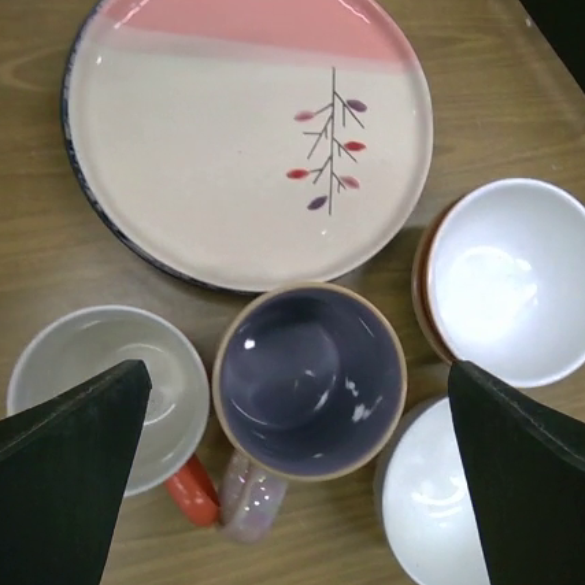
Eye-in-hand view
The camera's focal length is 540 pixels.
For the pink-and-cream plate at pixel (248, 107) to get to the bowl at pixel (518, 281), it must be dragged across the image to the right.
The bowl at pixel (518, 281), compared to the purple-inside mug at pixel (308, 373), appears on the right side in the image.
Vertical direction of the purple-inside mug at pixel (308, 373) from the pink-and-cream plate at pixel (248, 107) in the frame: down
